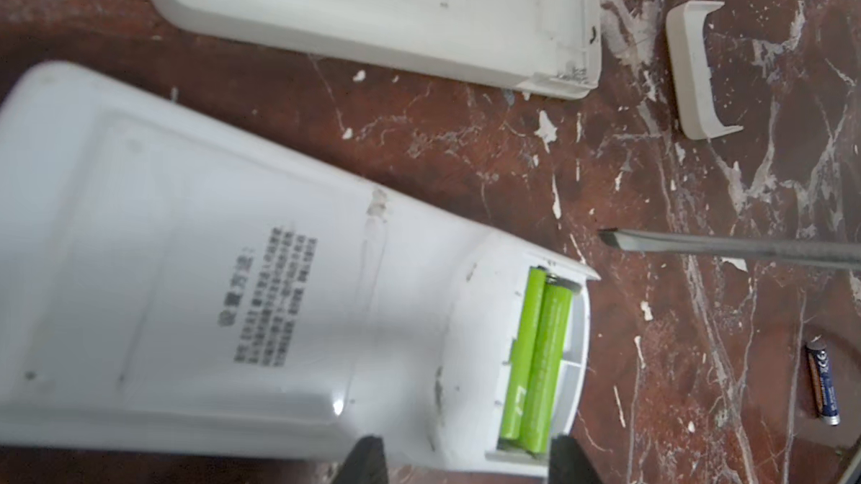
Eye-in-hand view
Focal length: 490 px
**If this photo were flipped vertically, top to bottom, would the green batteries at pixel (x=542, y=364) be on the left or right side of the remote at pixel (x=154, y=283)?**
right

**If a scanner read this picture from top to bottom, which of the green batteries at pixel (x=542, y=364) or the remote at pixel (x=154, y=283) would get scanned first?**
the remote

**Sweeping a sheet leftward across the whole view, which ends up covered last: the green batteries at pixel (x=542, y=364) or the remote at pixel (x=154, y=283)?**
the remote

**If the only one of the remote at pixel (x=154, y=283) and the green batteries at pixel (x=542, y=364) left unmoved is the one nearest the lens, is the remote at pixel (x=154, y=283) left unmoved?**
yes

